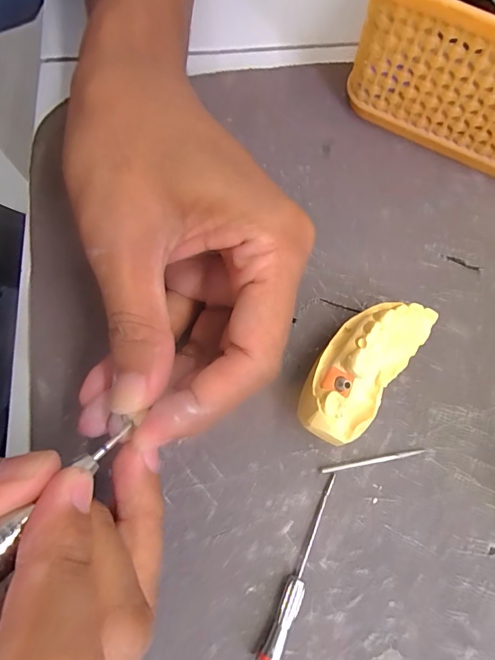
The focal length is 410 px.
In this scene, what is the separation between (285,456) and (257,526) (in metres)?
0.03

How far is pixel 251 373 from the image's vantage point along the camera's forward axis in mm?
118

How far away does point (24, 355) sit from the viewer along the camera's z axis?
0.585 feet

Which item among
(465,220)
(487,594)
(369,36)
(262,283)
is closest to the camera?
(262,283)

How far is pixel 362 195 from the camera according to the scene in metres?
0.20

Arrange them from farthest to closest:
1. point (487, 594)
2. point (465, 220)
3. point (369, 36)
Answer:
point (465, 220) → point (369, 36) → point (487, 594)

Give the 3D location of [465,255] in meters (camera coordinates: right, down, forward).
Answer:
(0.102, -0.035, 0.183)

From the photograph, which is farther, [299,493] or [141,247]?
[299,493]

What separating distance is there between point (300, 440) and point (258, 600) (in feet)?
0.19

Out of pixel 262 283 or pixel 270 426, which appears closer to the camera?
pixel 262 283

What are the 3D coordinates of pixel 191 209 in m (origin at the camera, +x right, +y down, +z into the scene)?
(-0.017, -0.037, 0.124)

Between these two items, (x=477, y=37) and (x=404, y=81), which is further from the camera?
(x=404, y=81)

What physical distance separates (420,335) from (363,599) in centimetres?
10.0

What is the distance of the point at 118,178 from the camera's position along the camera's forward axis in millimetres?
119

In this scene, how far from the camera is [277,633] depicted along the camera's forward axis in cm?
13.9

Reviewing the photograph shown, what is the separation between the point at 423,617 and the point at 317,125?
220mm

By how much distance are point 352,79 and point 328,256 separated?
0.299ft

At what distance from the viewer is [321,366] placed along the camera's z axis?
150 millimetres

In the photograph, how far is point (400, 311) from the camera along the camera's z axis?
0.15 m

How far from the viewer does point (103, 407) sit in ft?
0.45

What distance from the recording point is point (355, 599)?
0.481ft

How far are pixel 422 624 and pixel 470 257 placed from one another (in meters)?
0.15

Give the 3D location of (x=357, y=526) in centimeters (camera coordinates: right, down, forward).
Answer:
(4.2, 7.5, 15.3)
